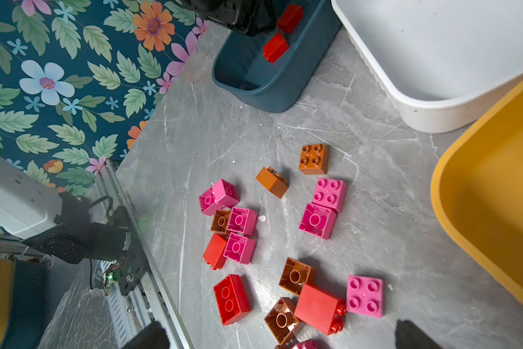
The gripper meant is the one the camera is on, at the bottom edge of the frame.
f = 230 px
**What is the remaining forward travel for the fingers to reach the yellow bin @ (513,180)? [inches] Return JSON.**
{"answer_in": 5.0}

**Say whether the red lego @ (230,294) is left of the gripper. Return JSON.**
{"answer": true}

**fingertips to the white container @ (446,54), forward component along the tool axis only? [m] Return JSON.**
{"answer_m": 0.245}

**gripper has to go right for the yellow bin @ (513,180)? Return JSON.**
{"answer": true}

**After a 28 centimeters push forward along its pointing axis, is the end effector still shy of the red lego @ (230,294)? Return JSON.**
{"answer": false}

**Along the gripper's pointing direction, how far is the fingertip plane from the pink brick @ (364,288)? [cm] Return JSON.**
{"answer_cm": 10.2}

